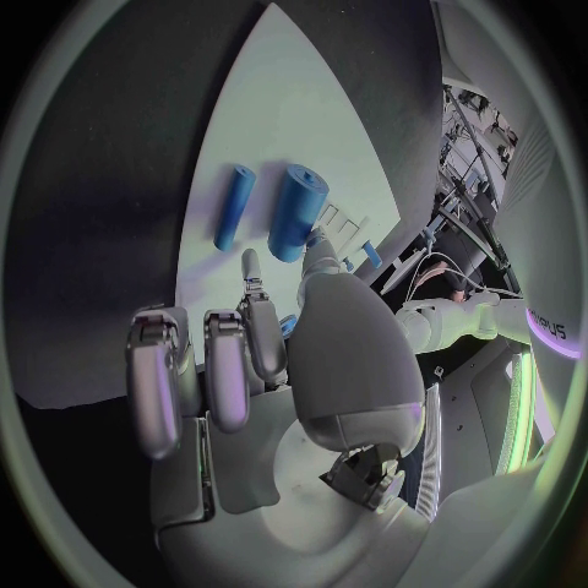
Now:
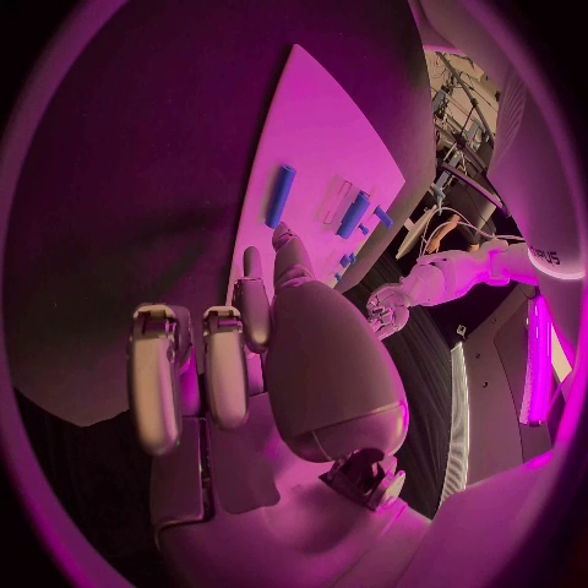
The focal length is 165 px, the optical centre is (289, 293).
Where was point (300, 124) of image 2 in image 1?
[269, 114]
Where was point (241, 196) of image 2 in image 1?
[184, 201]
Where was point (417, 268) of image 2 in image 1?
[402, 314]
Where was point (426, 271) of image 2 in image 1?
[412, 318]
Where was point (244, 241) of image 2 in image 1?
[189, 258]
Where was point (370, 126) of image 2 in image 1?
[369, 144]
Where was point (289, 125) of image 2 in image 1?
[252, 113]
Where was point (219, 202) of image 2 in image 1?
[154, 205]
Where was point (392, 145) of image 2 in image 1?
[392, 174]
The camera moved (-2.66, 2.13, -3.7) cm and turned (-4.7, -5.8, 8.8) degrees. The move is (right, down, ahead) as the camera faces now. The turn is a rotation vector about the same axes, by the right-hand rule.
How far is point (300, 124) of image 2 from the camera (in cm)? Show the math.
In image 1: (269, 114)
Lens distortion: too large to triangulate
Estimated depth ≈ 10.7 cm
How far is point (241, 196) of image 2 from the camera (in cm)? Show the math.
In image 1: (184, 201)
Lens distortion: too large to triangulate
Estimated depth ≈ 12.9 cm
